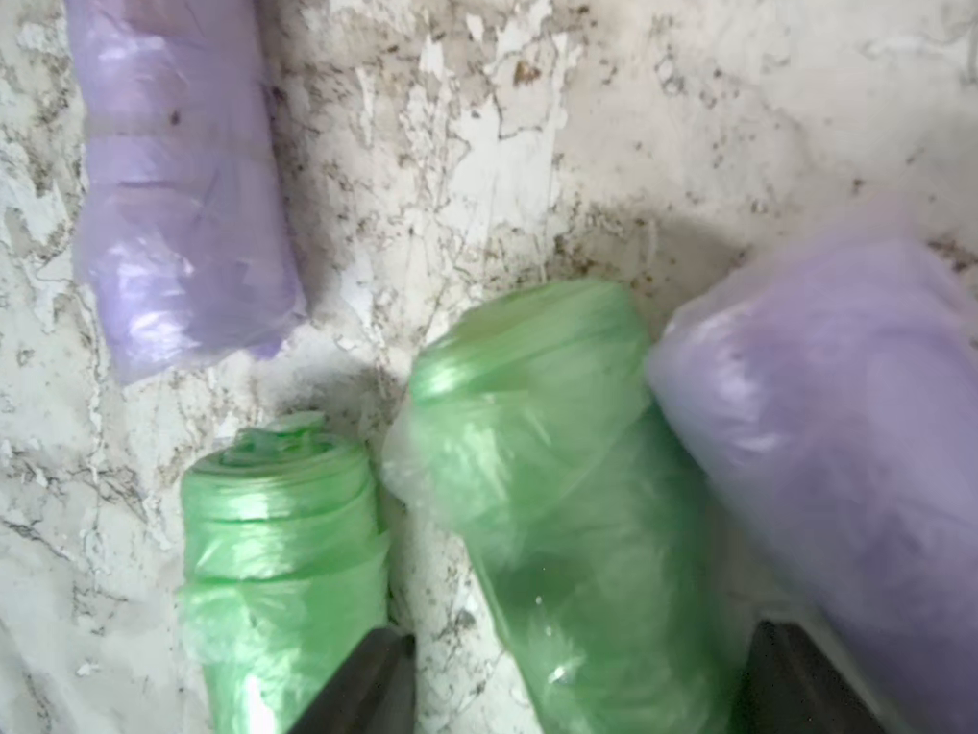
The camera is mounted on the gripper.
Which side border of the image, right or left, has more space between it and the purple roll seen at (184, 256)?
right
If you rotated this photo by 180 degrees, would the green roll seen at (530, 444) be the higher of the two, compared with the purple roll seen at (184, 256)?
yes
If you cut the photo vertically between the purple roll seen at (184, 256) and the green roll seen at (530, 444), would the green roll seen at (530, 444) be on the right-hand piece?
yes
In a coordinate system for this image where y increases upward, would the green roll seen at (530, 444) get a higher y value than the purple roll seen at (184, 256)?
no
